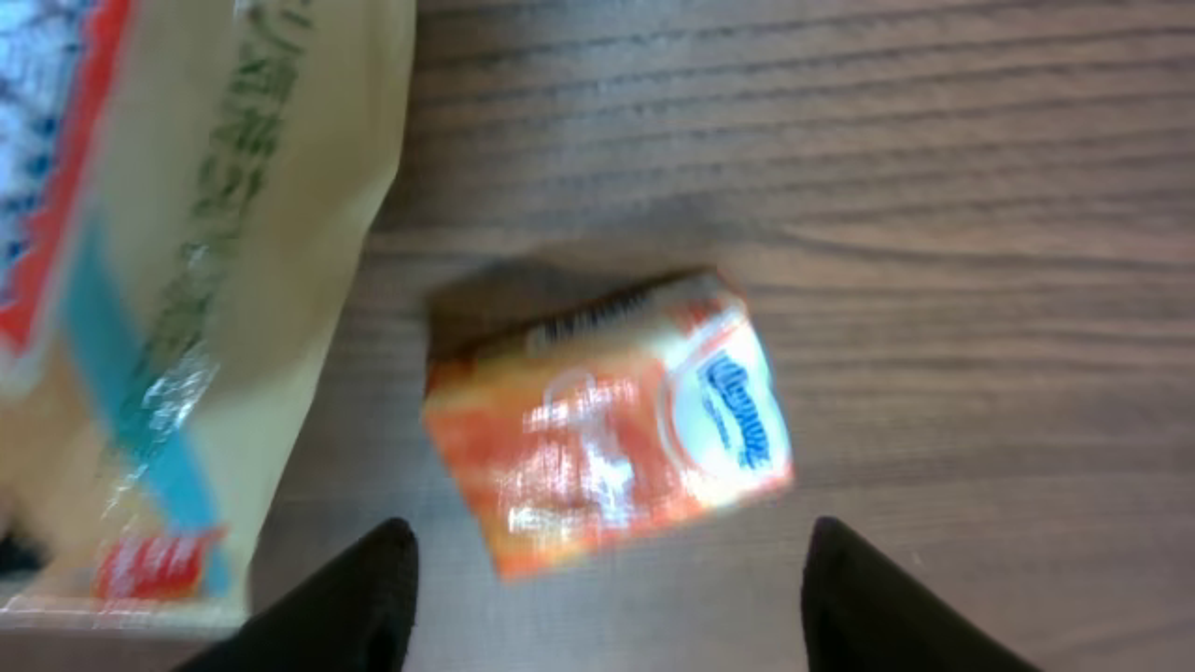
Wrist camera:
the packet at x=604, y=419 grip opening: 7.1 centimetres.
